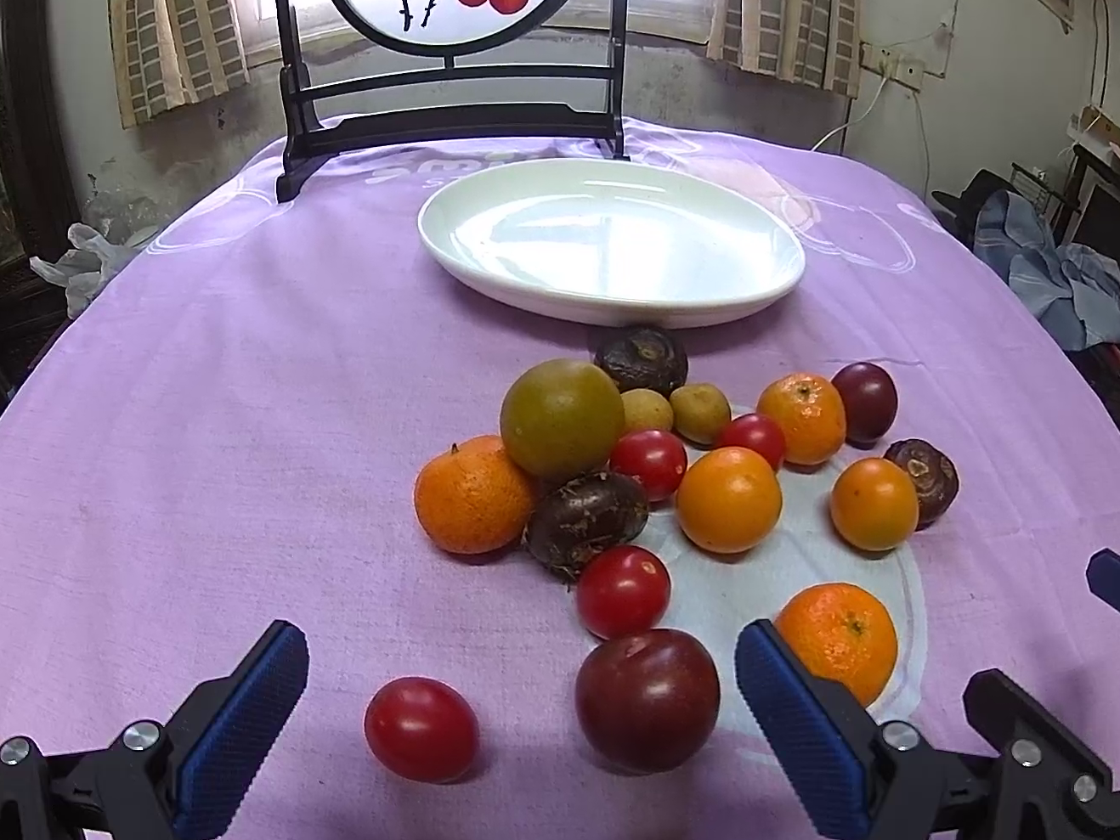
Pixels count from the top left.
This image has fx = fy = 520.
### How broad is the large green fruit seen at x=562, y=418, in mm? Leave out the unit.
38

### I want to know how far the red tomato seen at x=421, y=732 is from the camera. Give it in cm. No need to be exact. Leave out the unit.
12

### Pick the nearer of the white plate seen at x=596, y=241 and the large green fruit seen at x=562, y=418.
large green fruit

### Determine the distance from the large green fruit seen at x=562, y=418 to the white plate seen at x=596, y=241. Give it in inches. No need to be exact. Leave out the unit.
9

